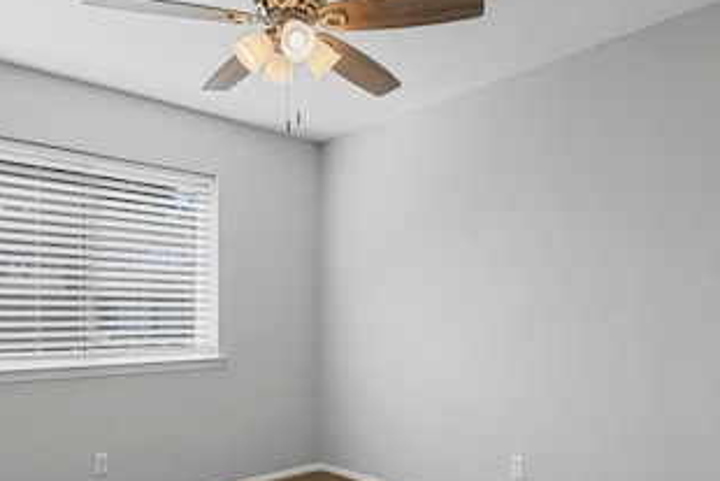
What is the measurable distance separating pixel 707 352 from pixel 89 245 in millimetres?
3237

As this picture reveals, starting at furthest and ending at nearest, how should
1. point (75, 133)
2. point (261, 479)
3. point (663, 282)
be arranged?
point (261, 479)
point (75, 133)
point (663, 282)

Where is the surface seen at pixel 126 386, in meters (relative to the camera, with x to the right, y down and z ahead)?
(-1.40, 0.88, 3.48)

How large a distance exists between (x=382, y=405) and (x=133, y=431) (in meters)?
1.63

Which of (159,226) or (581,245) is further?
(159,226)

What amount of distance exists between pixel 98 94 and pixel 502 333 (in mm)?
2699

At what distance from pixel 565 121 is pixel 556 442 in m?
1.68

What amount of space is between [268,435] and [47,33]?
278 cm

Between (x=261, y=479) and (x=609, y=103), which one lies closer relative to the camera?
(x=609, y=103)

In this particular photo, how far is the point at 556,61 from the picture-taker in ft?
11.1

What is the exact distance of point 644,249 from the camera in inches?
116

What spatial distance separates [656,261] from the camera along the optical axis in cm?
290

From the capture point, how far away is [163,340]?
3.80 m

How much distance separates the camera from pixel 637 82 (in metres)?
3.07

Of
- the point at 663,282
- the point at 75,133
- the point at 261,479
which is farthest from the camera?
the point at 261,479

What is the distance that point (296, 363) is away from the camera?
4413 mm

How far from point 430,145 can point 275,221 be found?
1225 mm

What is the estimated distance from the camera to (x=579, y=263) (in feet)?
10.4

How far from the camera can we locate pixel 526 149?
11.4 ft

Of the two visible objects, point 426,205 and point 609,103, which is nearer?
point 609,103

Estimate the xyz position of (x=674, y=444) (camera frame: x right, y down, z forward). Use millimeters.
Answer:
(1419, 938, 2728)

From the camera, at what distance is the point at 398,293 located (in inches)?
160

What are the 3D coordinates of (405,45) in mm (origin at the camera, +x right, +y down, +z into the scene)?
(212, -935, 3155)
